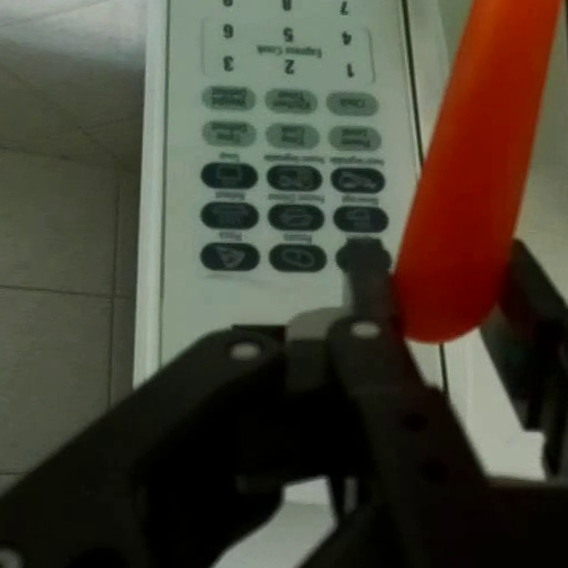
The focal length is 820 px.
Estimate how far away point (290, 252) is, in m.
0.23
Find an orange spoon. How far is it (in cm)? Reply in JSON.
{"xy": [478, 159], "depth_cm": 15.3}
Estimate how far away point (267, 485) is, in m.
0.12
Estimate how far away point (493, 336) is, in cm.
16.3
